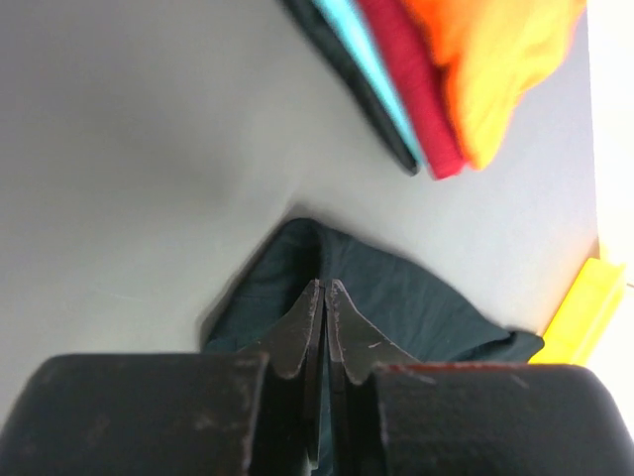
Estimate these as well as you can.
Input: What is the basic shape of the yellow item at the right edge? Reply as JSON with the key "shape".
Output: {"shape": "rectangular"}
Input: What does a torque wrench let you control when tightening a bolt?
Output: It lets you control how much turning force is applied to the bolt.
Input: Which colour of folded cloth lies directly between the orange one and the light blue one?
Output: The red one
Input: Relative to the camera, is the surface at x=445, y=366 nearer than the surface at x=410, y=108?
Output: yes
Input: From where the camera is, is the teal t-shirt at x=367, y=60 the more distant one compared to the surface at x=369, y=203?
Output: no
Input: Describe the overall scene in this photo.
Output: A camera looks down past a dark gripper at a plain grey surface. Dark fabric lies beneath the gripper, and several brightly coloured folded cloths sit near the top. Something yellow is at the right edge.
